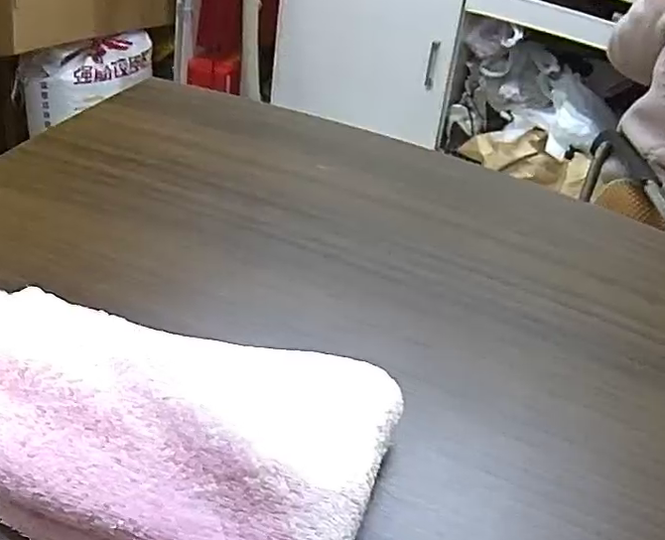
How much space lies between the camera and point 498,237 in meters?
0.505

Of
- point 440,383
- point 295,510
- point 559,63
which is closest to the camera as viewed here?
point 295,510

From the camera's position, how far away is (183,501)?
0.839 feet

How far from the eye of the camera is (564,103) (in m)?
1.518

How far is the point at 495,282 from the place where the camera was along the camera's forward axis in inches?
17.98

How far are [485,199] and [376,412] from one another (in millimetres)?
297

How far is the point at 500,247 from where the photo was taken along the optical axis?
495mm

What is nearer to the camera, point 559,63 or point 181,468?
point 181,468

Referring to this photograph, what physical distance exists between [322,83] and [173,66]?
0.355m

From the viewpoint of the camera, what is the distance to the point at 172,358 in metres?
0.316

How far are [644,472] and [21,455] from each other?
287 millimetres

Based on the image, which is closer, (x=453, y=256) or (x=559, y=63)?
(x=453, y=256)

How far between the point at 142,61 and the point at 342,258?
1376mm

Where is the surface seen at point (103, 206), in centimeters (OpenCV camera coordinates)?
(-15.2, -4.5, 48.3)

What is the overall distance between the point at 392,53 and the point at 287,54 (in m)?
0.249

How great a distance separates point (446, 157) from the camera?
1.993ft

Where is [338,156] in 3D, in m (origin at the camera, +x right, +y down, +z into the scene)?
(0.005, -0.090, 0.582)

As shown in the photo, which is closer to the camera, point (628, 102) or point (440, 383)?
point (440, 383)

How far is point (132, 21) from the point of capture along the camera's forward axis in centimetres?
165.6

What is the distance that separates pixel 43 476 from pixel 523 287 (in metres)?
0.312

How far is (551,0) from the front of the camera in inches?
55.92

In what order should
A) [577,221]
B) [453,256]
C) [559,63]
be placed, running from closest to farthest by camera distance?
[453,256] → [577,221] → [559,63]

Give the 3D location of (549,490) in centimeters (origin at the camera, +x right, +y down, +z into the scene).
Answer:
(10.0, 9.9, 31.9)
